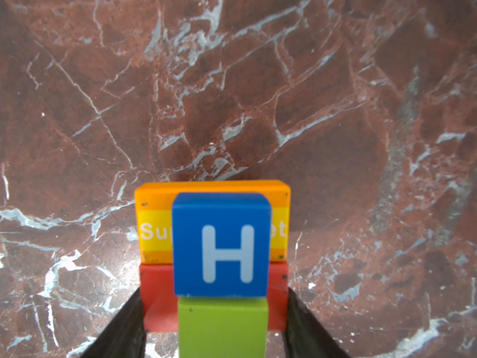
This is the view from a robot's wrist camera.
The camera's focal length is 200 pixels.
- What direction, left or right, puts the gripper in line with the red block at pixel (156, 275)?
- Left.
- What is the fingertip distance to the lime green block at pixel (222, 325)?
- 1.1 in.
